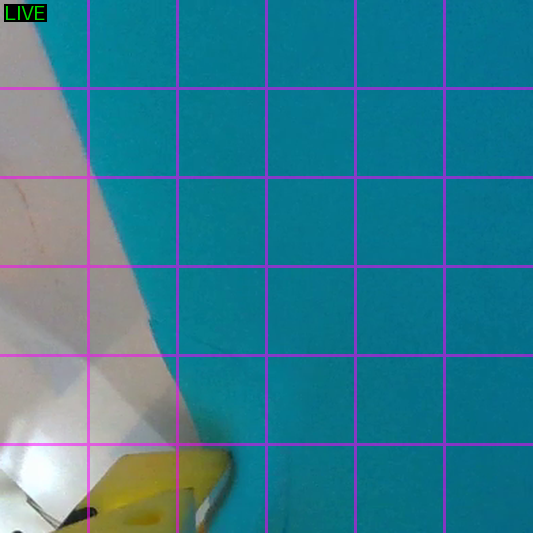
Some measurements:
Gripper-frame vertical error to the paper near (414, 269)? On the wrist cam picture, the paper near (414, 269) is away from where the fingers aim, vertically, by 0.049 m up.
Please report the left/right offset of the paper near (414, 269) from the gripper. The lateral offset of the paper near (414, 269) from the gripper fingertips is 0.021 m to the right.
